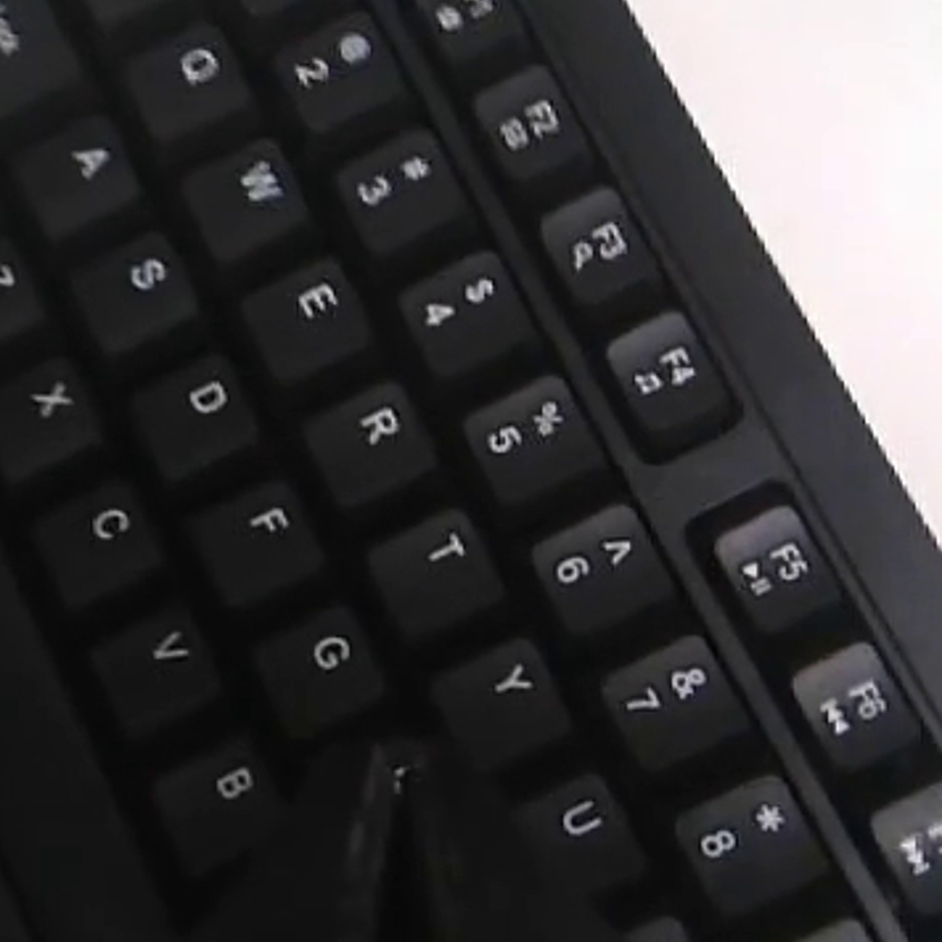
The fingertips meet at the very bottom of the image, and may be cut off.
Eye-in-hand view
1. What's the depth of the keyboard at (228, 366) in this frame, in inches? Leave out the unit.
6.8
2. The keyboard at (228, 366) is the target. How far do I shift sideways and vertically to align, in inches?
left: 0.8 / up: 1.4
